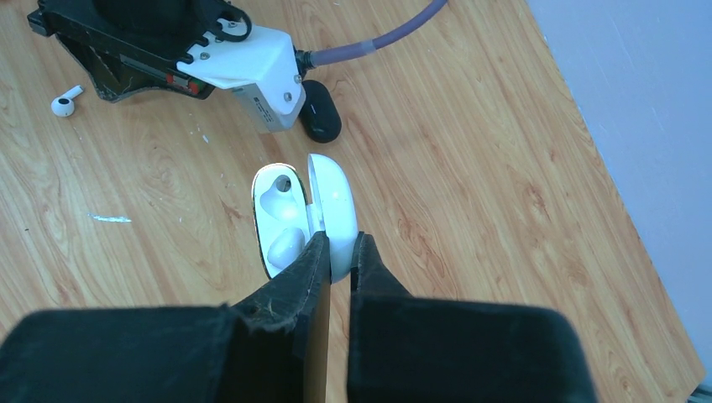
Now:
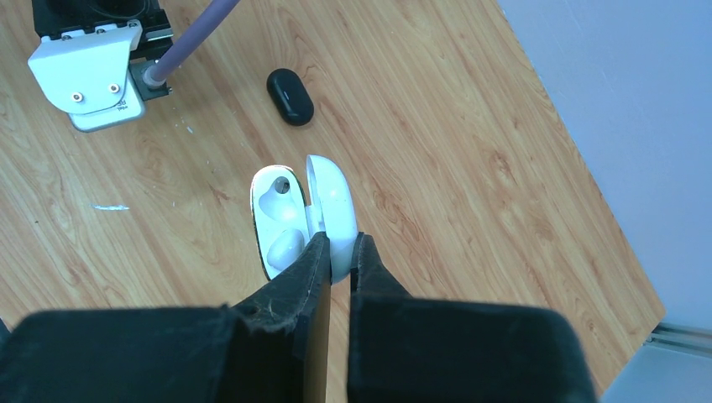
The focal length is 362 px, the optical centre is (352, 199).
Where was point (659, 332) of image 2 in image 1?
[697, 395]
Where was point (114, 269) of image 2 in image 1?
[108, 289]
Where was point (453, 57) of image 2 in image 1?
[491, 81]
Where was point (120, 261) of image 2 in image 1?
[115, 280]
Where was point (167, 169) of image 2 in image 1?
[177, 180]
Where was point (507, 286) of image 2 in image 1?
hidden
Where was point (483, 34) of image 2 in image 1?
[522, 59]
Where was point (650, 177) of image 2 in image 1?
[700, 225]
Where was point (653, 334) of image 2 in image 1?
[691, 397]
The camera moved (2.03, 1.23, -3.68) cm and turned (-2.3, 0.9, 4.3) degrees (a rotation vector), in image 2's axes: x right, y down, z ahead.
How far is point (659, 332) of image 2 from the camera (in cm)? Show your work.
Same point in image 1: (697, 395)
Lens distortion: small
Corrected for the turn = (697, 395) rotated by (2.3, -0.9, -4.3) degrees = (693, 349)
Shift in x = 693 - 659 = 34 px
Pixels from centre = 693 - 352 = 341 px
Depth = (focal length * move right - pixels from centre * move ahead) / shift = (362 * 2.03 - 341 * (-3.68)) / 34 = (734.86 - (-1254.88)) / 34 = 1989.74 / 34 = 58.5 cm
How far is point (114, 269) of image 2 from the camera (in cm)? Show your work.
Same point in image 1: (108, 289)
Lens distortion: small
Corrected for the turn = (108, 289) rotated by (2.3, -0.9, -4.3) degrees = (109, 293)
Shift in y = 293 - 269 = 24 px
Pixels from centre = 293 - 199 = 94 px
Depth = (focal length * move down - pixels from centre * move ahead) / shift = (362 * 1.23 - 94 * (-3.68)) / 24 = (445.26 - (-345.92)) / 24 = 791.18 / 24 = 33.0 cm
